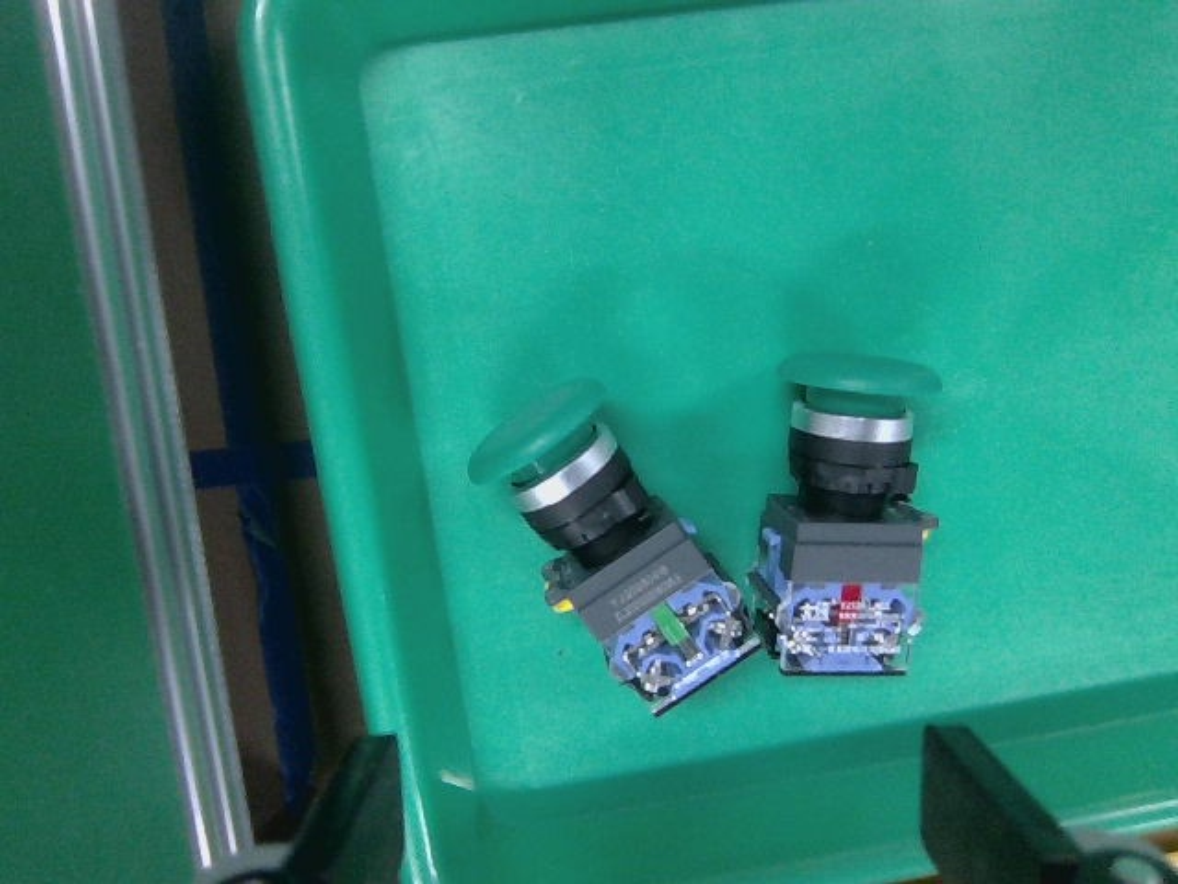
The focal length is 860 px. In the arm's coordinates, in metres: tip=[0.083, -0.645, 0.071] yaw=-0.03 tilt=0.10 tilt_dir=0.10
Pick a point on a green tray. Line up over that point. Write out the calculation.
Green tray: pixel (652, 197)
Where the gripper would land: (623, 661)
Error right in the image ~ 0.013 m
Error up in the image ~ 0.113 m
Image right, in the arm's axes = (cos(yaw), sin(yaw)) = (cos(-0.03), sin(-0.03)) = (1.000, -0.030)
Image up, in the arm's axes = (-sin(yaw), cos(yaw)) = (0.030, 1.000)
Move = error right * image right + error up * image up = 0.013 * (1.000, -0.030) + 0.113 * (0.030, 1.000) = (0.016, 0.113) m
Target = tip + move = (0.083, -0.645) + (0.016, 0.113) = (0.099, -0.532) m
Length of the move = sqrt(0.016**2 + 0.113**2) = 0.114 m
Lined up already (within 0.02 m)? 0.114 >= 0.02, so no
